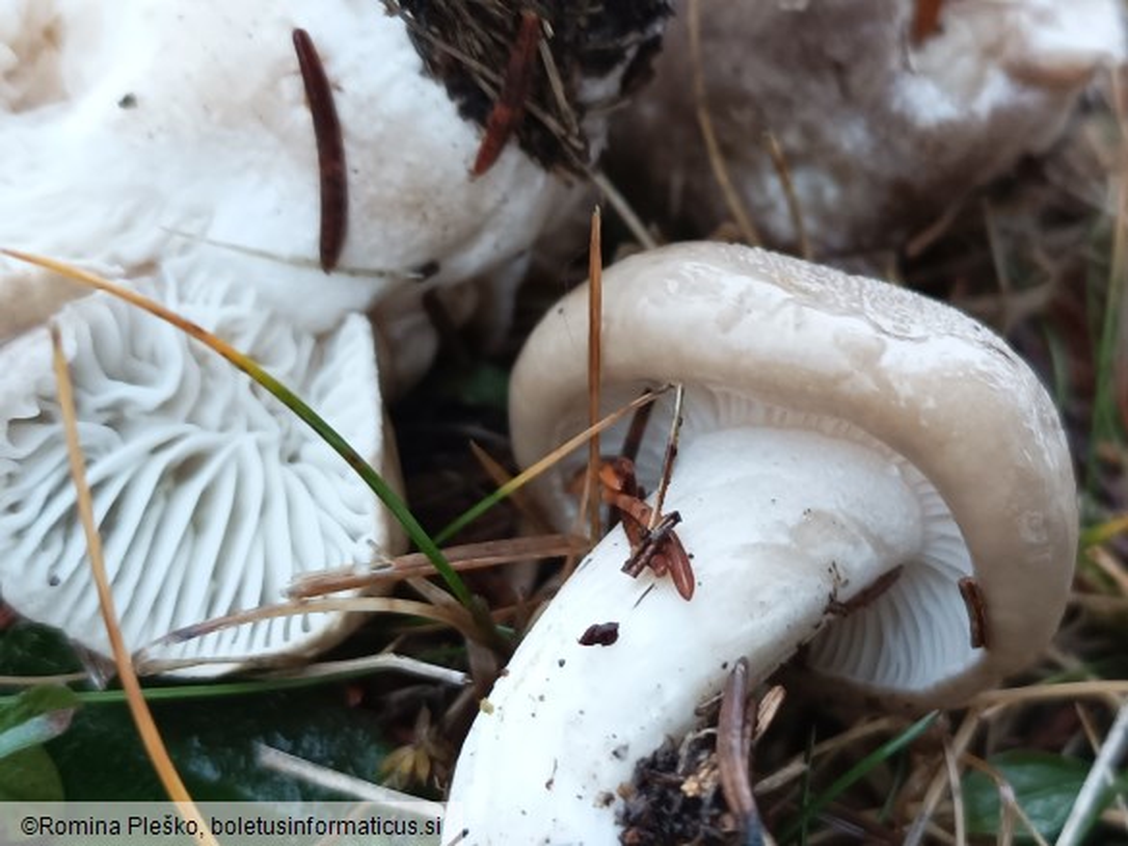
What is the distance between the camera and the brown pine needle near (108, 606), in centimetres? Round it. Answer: 16 cm
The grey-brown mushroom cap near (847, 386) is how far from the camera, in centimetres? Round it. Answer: 15 cm
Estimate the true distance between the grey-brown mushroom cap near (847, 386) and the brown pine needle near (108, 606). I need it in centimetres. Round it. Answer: 7 cm
